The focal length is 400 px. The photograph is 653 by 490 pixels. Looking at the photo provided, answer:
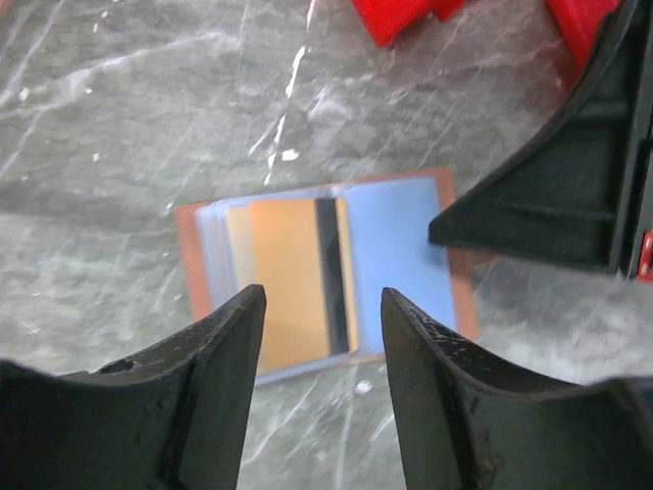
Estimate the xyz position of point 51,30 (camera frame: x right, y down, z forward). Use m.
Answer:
(-0.148, -0.117, 0.213)

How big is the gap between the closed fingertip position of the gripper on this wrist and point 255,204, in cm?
7.9

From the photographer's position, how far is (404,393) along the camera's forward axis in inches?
3.97

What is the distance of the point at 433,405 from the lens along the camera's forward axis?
7.4 centimetres

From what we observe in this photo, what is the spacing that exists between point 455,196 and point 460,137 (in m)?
0.04

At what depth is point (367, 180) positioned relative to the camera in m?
0.24

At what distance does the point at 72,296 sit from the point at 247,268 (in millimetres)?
96

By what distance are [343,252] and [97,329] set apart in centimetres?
14.1

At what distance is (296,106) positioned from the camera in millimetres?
231

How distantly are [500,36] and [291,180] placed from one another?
0.16 meters

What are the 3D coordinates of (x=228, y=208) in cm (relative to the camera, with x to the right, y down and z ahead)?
(-5.4, -2.2, 22.2)

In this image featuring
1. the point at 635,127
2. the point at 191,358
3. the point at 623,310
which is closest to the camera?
the point at 191,358

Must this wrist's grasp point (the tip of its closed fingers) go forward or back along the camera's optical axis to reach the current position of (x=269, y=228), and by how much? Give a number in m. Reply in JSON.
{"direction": "forward", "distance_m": 0.058}

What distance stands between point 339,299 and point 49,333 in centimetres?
15.8

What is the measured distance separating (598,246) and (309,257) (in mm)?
131

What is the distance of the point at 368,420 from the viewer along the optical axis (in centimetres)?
23.6

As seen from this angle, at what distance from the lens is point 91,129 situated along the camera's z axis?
21.6 centimetres

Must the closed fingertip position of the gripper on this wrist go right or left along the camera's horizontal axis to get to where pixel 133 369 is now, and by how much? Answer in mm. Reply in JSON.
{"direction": "left", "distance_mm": 38}

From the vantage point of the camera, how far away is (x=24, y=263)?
8.35 inches

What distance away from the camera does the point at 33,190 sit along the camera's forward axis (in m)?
0.21

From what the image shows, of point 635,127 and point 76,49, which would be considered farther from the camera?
point 76,49

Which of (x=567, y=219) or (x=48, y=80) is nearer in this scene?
(x=567, y=219)

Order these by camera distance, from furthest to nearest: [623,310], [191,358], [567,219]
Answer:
[623,310], [567,219], [191,358]

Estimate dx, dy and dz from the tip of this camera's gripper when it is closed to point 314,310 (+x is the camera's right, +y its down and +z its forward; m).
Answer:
(-0.007, 0.015, 0.062)

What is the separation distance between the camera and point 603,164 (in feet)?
0.51

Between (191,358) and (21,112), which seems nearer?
(191,358)

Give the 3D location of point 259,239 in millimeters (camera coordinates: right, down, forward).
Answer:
(-34, -4, 207)
